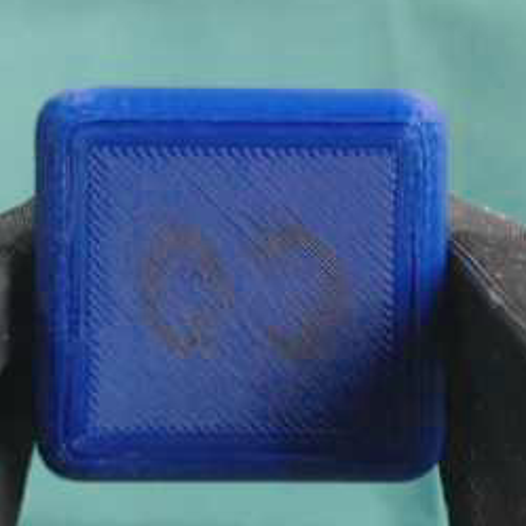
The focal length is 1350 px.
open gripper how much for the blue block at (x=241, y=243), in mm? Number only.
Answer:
41
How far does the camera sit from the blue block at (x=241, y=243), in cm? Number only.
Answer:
13.8
